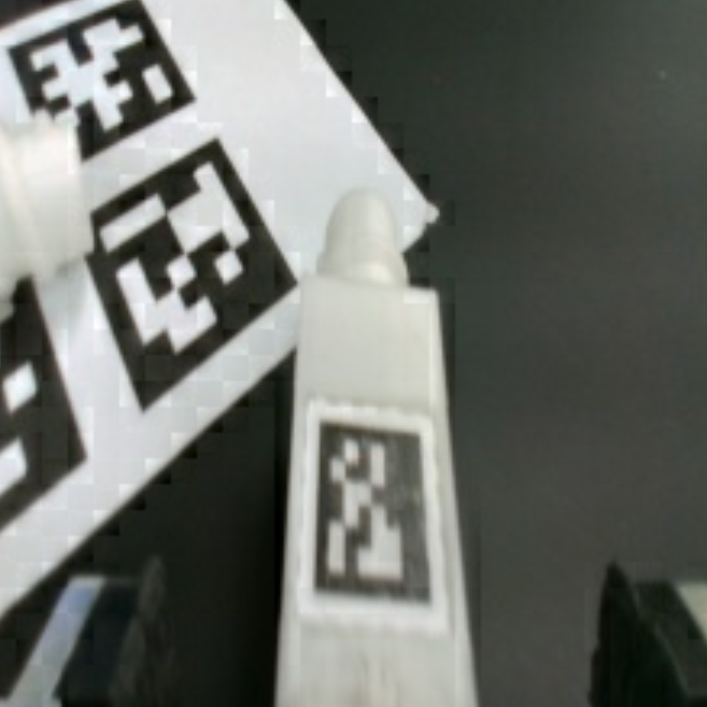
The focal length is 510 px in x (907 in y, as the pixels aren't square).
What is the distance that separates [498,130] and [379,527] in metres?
0.136

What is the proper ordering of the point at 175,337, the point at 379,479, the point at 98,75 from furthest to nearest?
1. the point at 98,75
2. the point at 175,337
3. the point at 379,479

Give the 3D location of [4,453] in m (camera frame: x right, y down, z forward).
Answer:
(-0.082, 0.013, 0.120)

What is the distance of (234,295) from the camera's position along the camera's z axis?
0.148 meters

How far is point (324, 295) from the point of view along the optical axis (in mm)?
110

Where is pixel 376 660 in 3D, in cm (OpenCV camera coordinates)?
(0.4, 2.7, 7.9)

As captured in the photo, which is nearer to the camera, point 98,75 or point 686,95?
point 98,75

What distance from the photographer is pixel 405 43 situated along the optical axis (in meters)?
0.214

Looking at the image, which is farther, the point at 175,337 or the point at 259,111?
the point at 259,111

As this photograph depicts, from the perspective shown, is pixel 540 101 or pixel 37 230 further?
pixel 540 101

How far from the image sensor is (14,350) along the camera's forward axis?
0.433 feet

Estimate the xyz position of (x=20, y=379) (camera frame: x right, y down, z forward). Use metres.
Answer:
(-0.083, 0.004, 0.129)

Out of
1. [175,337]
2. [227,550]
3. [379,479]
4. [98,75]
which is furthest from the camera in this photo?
[98,75]

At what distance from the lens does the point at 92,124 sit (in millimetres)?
171

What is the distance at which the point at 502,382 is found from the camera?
146 mm

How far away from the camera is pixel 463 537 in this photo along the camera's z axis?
0.409 ft

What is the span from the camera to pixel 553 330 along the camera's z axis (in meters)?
0.157

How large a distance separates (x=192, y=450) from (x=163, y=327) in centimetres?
2.6

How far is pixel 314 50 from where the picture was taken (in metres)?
0.204

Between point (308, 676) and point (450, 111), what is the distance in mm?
151

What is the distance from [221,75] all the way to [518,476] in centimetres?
13.2

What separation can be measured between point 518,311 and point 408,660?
9.6cm
